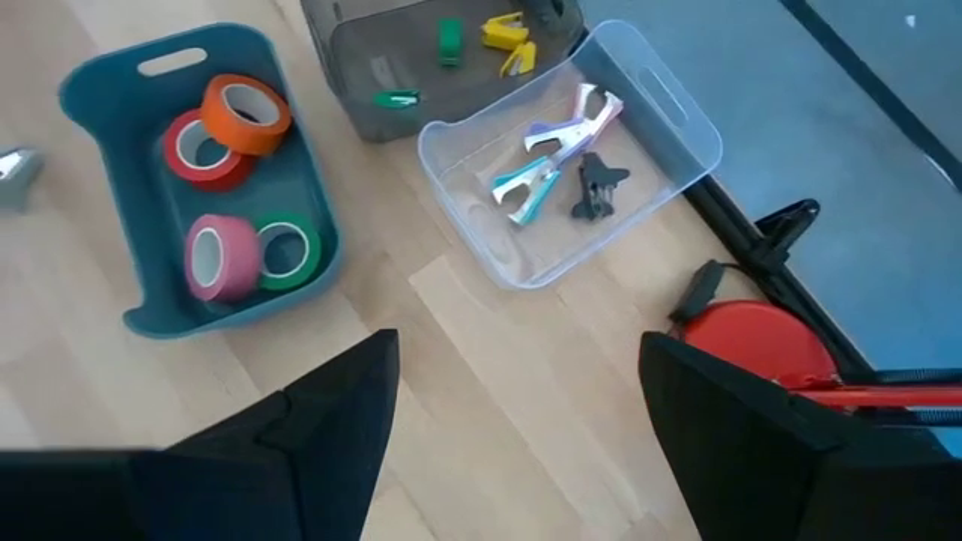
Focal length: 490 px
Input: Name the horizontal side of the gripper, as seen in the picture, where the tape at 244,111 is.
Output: Left
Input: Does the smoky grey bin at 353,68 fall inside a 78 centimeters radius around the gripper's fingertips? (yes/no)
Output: Yes
